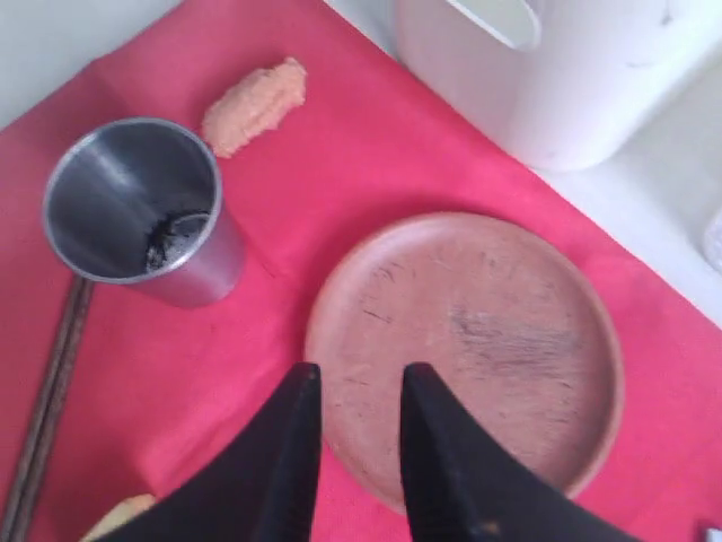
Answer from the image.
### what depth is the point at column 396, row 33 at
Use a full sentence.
The picture puts the point at column 396, row 33 at a depth of 319 millimetres.

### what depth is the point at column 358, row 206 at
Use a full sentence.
The picture puts the point at column 358, row 206 at a depth of 314 millimetres.

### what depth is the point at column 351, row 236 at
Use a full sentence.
The picture puts the point at column 351, row 236 at a depth of 308 millimetres.

